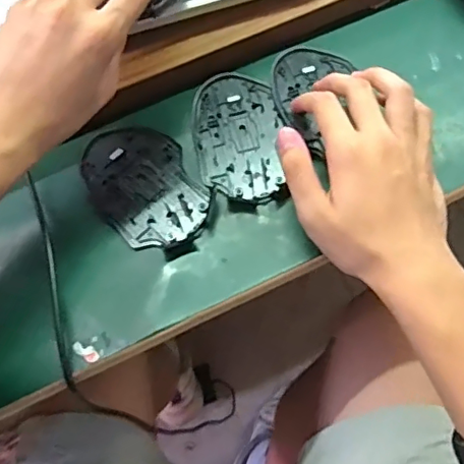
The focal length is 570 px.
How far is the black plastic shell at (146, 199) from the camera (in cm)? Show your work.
Edge pixels: (108, 131), (185, 250)
True size ≈ 10.6 cm
Apparent size = sqrt((185 - 108)^2 + (250 - 131)^2) = 142 px
Distance = focal length * true size / apparent size = 570 * 10.6 / 142 = 42.5 cm
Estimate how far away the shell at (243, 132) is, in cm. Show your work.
Edge pixels: (233, 73), (242, 206)
True size ≈ 10.4 cm
Apparent size = sqrt((242 - 233)^2 + (206 - 73)^2) = 133 px
Distance = focal length * true size / apparent size = 570 * 10.4 / 133 = 44.6 cm
